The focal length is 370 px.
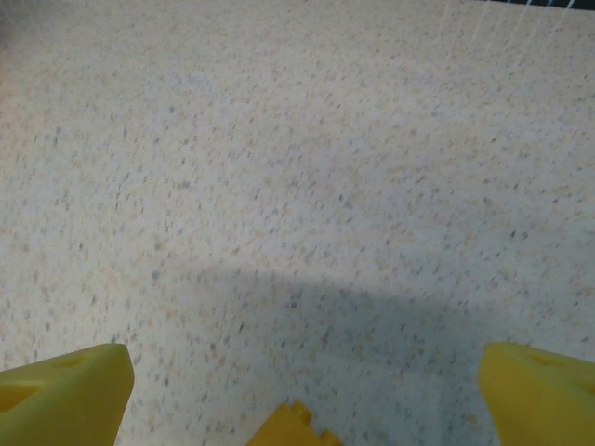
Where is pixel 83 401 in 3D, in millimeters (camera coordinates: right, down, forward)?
(-45, 36, 75)

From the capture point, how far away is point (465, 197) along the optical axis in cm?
22.0

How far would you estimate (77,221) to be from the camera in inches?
8.26

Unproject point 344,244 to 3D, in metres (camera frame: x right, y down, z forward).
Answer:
(0.025, 0.010, 0.202)

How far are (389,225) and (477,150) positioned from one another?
9.1 cm

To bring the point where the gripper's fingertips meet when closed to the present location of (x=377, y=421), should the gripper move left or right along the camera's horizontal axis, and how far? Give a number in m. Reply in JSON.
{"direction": "right", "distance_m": 0.032}

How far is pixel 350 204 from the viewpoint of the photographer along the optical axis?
0.711ft

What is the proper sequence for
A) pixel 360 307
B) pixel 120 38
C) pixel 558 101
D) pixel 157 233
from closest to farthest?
pixel 360 307 → pixel 157 233 → pixel 558 101 → pixel 120 38

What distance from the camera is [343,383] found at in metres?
0.16

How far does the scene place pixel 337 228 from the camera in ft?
0.68

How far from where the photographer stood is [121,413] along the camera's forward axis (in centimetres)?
9.0

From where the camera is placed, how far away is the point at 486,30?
325mm

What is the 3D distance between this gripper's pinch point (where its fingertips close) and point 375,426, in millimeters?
84

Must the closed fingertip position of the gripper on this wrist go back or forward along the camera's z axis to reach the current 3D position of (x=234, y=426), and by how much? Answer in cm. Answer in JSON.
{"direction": "forward", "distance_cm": 5.9}

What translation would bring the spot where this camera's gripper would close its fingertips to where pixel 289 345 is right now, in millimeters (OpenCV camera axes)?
(-6, 21, 78)

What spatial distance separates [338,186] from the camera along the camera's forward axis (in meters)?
0.23

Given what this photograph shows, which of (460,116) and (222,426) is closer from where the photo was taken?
(222,426)

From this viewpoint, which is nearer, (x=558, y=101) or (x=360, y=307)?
(x=360, y=307)

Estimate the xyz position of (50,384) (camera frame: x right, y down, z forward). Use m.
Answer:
(-0.048, 0.030, 0.069)

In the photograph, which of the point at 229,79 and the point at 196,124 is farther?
the point at 229,79

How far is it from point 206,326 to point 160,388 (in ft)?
0.11

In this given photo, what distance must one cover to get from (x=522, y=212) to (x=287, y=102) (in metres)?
0.17

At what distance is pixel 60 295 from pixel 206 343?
0.08m

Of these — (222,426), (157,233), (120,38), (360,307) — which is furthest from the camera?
(120,38)

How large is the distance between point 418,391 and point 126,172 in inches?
8.16

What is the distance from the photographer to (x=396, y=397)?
0.16 m

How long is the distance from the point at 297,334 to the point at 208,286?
52mm
